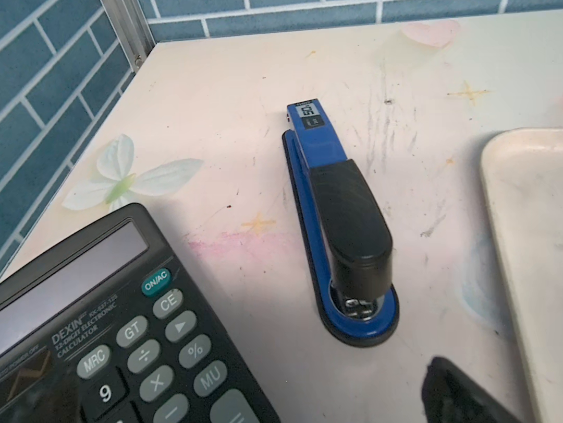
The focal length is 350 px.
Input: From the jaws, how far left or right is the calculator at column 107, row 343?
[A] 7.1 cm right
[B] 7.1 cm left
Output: B
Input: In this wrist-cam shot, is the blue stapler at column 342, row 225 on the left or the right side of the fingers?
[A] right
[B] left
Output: A
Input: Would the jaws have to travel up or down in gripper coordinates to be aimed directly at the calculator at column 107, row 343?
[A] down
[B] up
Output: A
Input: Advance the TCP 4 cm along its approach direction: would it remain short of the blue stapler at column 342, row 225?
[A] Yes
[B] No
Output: A
